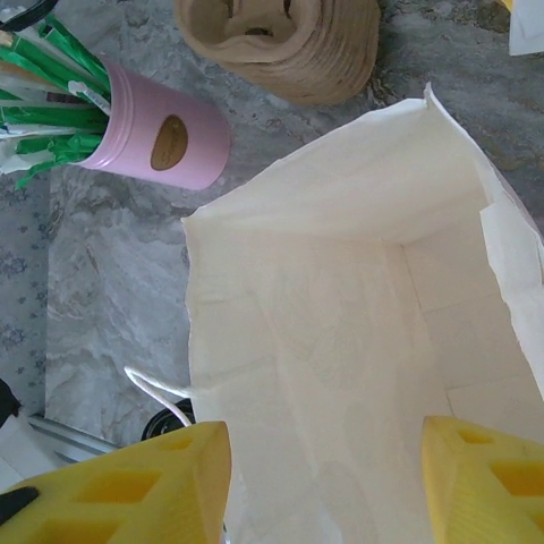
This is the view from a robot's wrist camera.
- What's the left/right, up/down, in/out move that gets the jaws onto the brown pulp cup carrier at column 308, row 50?
- left: 0.9 centimetres / up: 8.1 centimetres / forward: 27.9 centimetres
- Where does the bag at column 379, row 289 sit laterally compared with the fingertips?
- right: 4.6 centimetres
- how far in front of the tool tip is the bag at column 379, row 289, along the approach
- 24.2 centimetres
